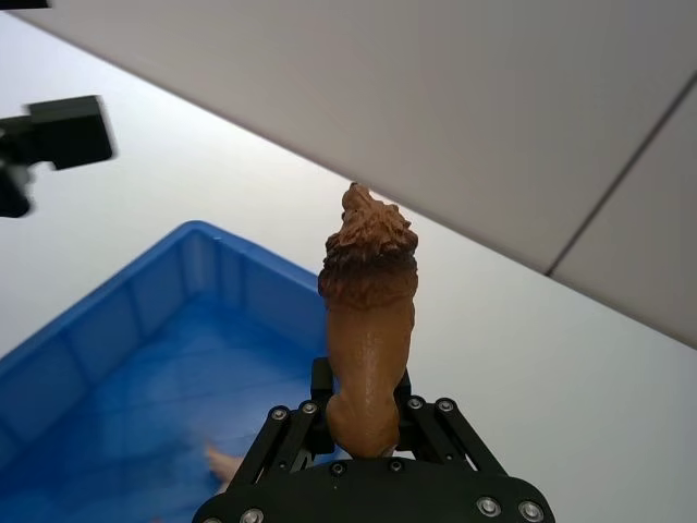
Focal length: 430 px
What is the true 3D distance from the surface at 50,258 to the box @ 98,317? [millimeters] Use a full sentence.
Going straight from the surface at 50,258 to the box @ 98,317 covers 153mm.

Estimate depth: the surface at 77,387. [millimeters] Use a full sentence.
In this image, the depth of the surface at 77,387 is roughly 273mm.

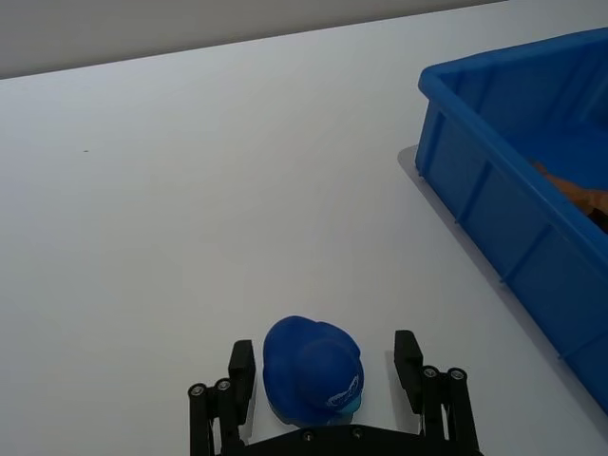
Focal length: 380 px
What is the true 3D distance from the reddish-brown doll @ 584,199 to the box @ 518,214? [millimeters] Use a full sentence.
Going straight from the reddish-brown doll @ 584,199 to the box @ 518,214 covers 65mm.

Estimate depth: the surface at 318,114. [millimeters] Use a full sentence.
In this image, the depth of the surface at 318,114 is roughly 312mm.

